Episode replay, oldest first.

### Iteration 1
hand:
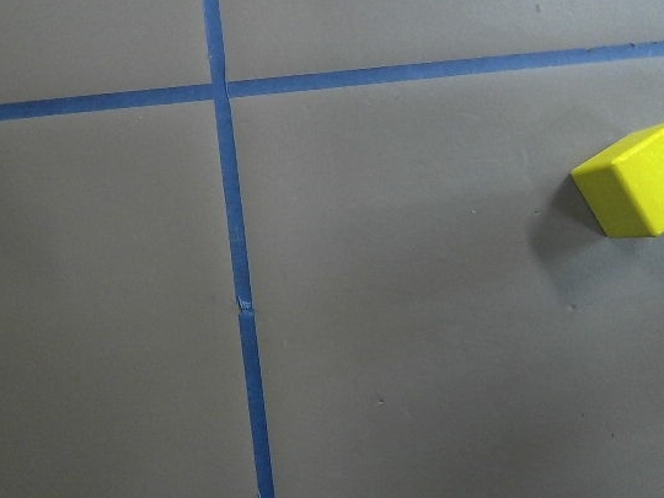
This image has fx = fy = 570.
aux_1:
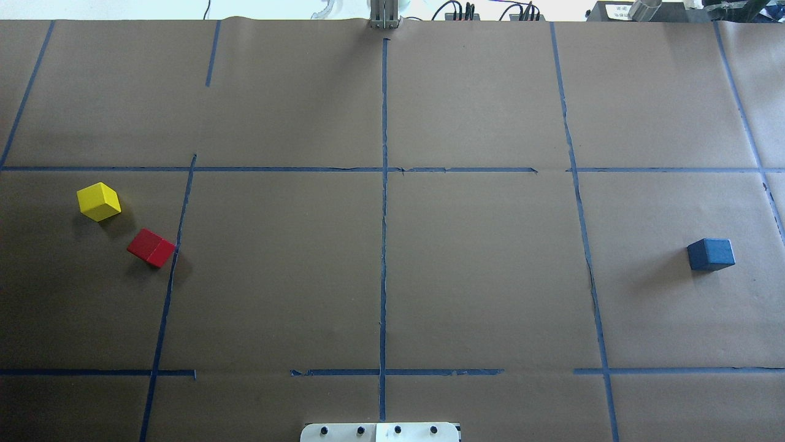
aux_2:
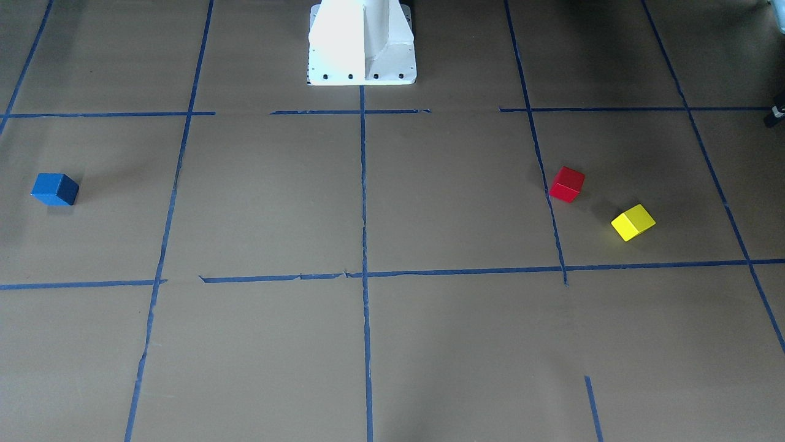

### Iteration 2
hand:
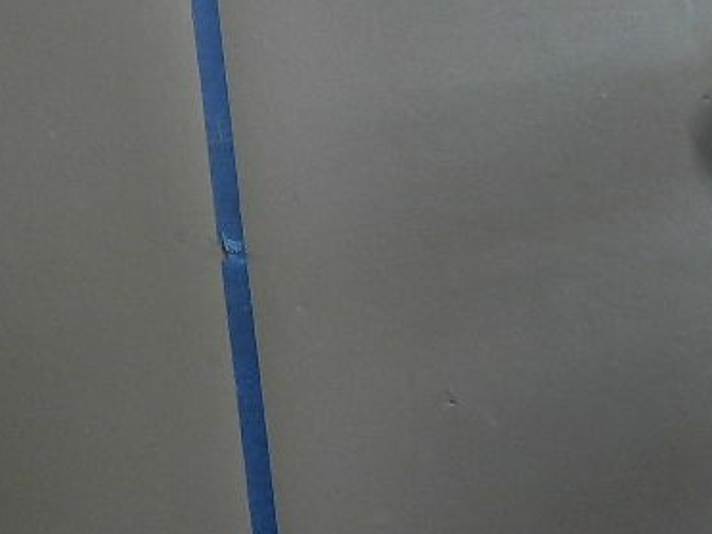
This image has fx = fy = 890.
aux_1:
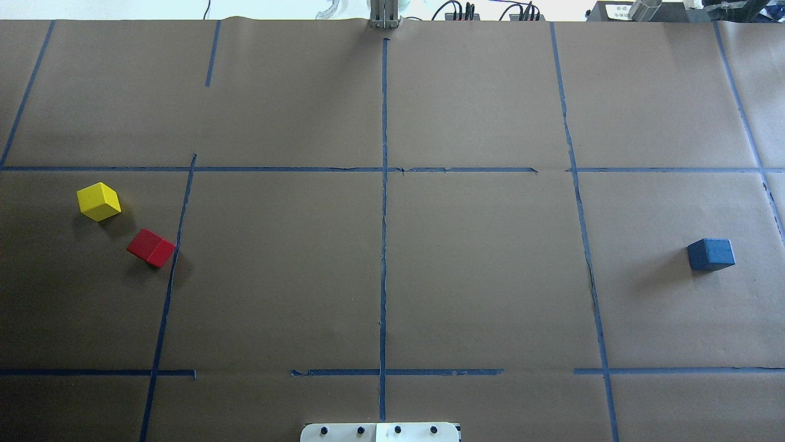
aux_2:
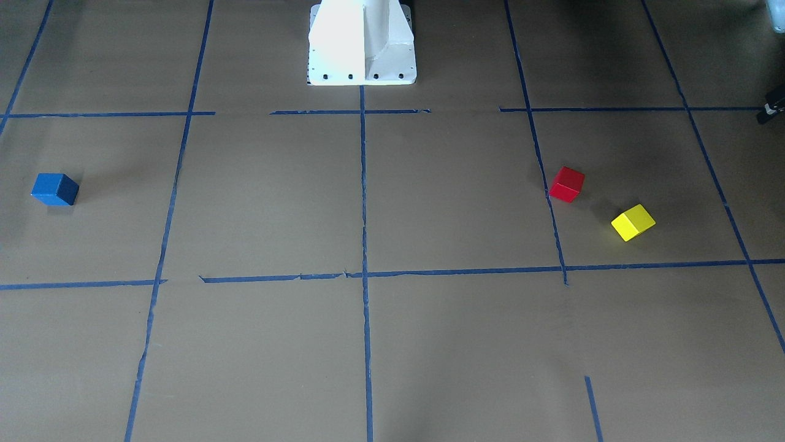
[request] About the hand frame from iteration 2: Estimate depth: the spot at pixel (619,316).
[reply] 0.353 meters.
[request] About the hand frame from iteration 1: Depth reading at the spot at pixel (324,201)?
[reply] 0.356 meters.
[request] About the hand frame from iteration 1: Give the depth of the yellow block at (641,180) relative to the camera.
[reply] 0.324 meters.
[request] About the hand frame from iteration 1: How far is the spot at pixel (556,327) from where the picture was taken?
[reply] 0.370 meters.
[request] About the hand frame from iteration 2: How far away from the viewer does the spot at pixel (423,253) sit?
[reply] 0.344 meters.
